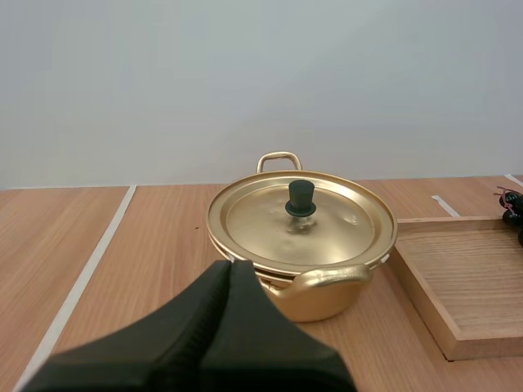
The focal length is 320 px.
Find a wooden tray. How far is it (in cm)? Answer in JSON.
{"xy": [458, 265], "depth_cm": 32.5}
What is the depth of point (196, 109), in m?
0.434
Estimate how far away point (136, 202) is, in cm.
44.4
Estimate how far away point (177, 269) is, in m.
0.330
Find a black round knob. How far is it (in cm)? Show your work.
Position in the image: (300, 206)
Edges: (300, 180), (300, 216)
Size in the image = 216 - 180 = 36 px
True size ≈ 3.2 cm
Distance from the camera = focal length × true size / size in the image = 320 × 3.2 / 36 = 28.4 cm
